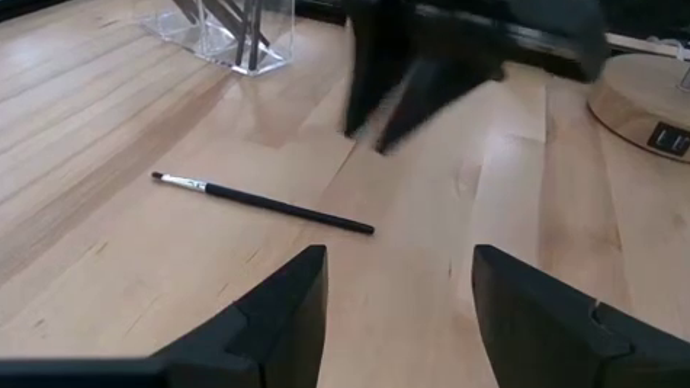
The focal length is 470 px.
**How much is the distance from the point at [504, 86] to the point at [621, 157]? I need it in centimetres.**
13.1cm

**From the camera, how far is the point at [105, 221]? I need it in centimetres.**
26.4cm

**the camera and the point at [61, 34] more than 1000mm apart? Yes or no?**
no

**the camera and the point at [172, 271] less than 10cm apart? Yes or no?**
no

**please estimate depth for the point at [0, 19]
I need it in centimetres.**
46.9cm

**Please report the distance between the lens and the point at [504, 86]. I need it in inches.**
17.7in

